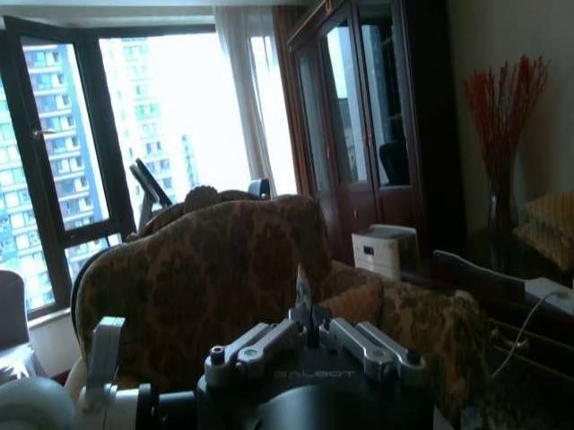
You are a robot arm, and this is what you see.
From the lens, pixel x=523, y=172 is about 5.6 feet away.
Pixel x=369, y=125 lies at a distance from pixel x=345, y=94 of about 1.2 feet.
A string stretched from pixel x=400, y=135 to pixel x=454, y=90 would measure 1.4 feet.
